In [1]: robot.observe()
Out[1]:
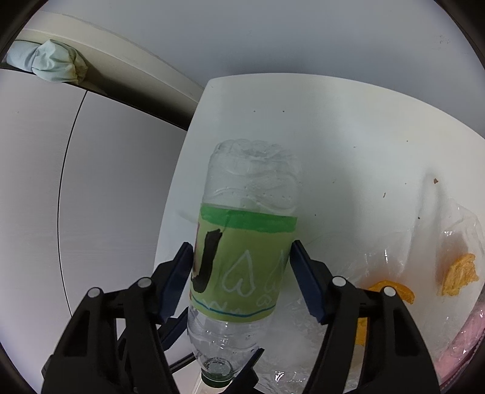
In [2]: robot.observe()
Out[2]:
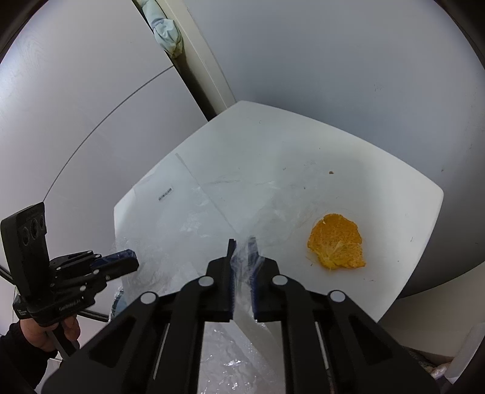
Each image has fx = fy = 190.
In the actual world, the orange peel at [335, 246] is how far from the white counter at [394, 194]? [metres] 0.092 m
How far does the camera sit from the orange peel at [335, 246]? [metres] 0.132 m
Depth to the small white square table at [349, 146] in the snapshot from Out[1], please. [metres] 0.122 m
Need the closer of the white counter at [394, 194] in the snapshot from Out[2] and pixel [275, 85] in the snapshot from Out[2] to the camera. the white counter at [394, 194] in the snapshot from Out[2]
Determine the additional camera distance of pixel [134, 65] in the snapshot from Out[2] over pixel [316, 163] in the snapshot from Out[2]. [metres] 0.072 m
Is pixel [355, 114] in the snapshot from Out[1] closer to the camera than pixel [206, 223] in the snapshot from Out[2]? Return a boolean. true
